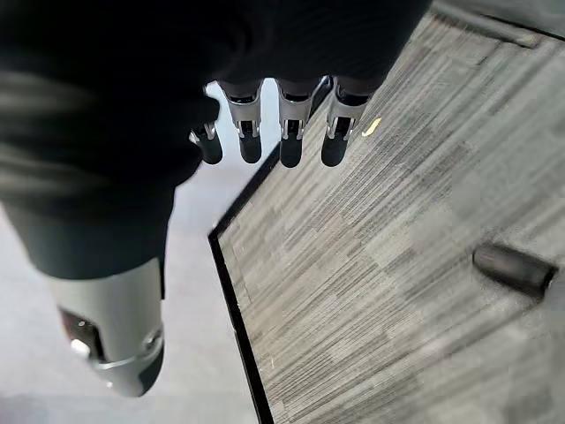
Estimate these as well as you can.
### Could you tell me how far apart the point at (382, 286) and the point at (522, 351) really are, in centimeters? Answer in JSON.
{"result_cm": 26.4}

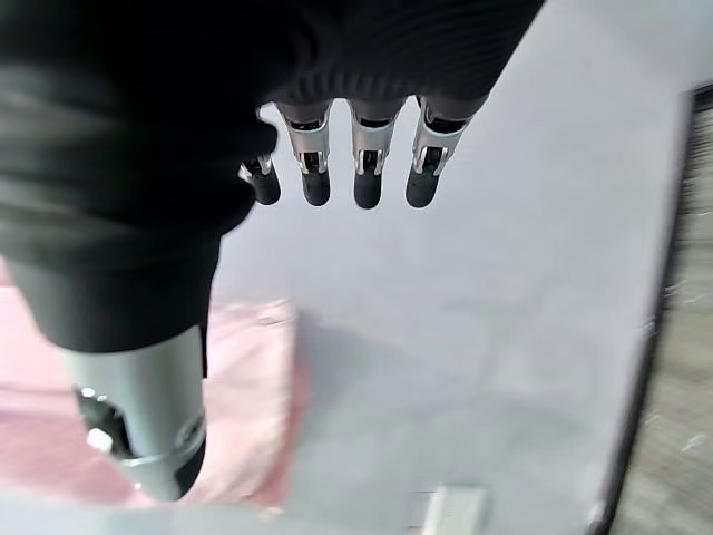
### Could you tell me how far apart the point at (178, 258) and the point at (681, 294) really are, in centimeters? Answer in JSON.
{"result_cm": 84.1}

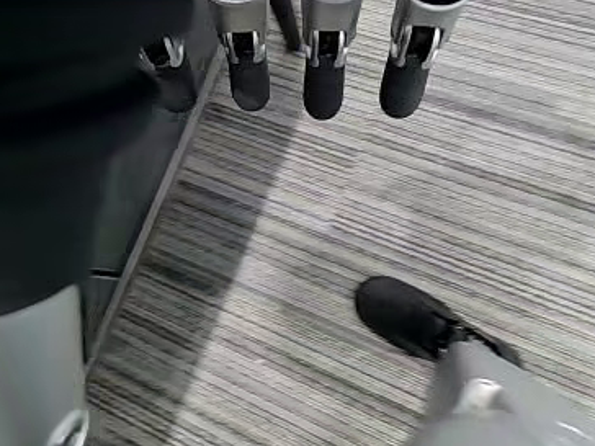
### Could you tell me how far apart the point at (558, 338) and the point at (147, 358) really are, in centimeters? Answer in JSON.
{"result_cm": 46.7}

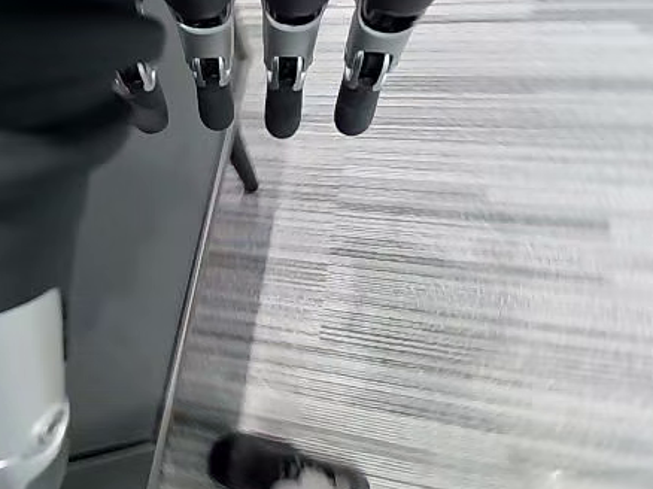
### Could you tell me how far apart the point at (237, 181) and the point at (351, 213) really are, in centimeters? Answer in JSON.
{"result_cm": 18.0}

